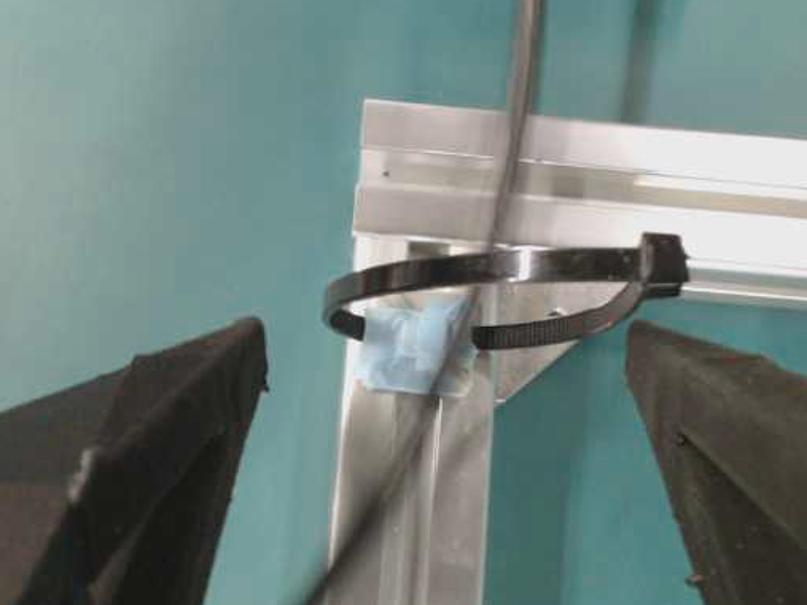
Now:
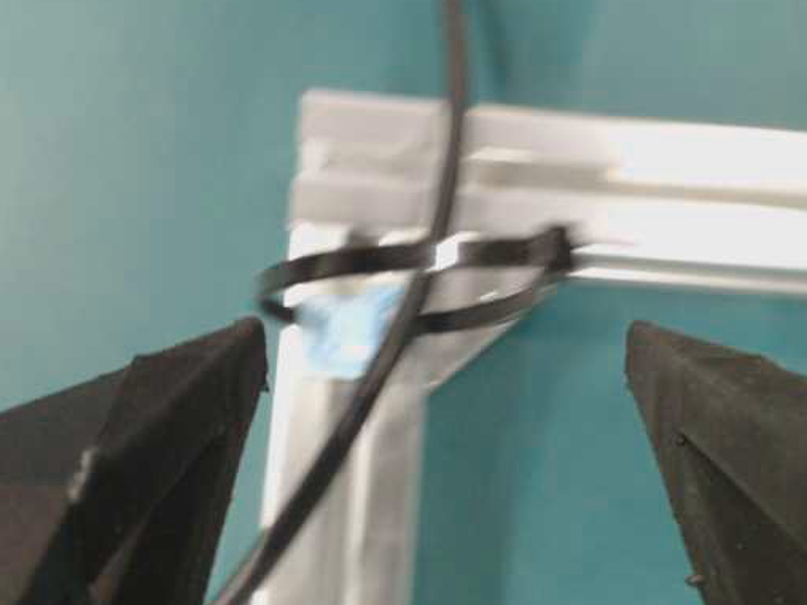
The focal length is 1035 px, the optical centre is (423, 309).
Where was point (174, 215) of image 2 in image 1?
[233, 228]
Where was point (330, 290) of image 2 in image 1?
[396, 304]
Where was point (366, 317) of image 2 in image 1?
[433, 331]
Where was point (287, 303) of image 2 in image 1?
[353, 317]
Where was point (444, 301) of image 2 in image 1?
[503, 314]
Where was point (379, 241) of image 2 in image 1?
[446, 253]
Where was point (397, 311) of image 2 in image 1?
[459, 324]
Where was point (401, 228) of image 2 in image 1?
[462, 241]
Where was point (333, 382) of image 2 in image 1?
[398, 396]
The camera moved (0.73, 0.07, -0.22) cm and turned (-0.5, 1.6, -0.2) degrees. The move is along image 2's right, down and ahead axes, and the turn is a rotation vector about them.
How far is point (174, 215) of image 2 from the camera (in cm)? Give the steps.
Match in image 1: (233, 228)
Lens distortion: small
Without the rotation = (233, 228) rotated by (0.5, -1.6, 0.2) degrees = (203, 218)
Shift in x = 203 − 174 = 29 px
Pixels from centre = 203 − 423 = -220 px
Depth = (focal length × move right − pixels from centre × move ahead) / shift = (1035 × 0.73 − (-220) × (-0.22)) / 29 = (755.55 − 48.4) / 29 = 707.15 / 29 = 24.4 cm
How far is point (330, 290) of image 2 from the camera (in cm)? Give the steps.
Match in image 1: (396, 304)
Lens distortion: small
Without the rotation = (396, 304) rotated by (0.5, -1.6, 0.2) degrees = (367, 295)
Shift in x = 367 − 330 = 37 px
Pixels from centre = 367 − 423 = -56 px
Depth = (focal length × move right − pixels from centre × move ahead) / shift = (1035 × 0.73 − (-56) × (-0.22)) / 37 = (755.55 − 12.32) / 37 = 743.23 / 37 = 20.1 cm
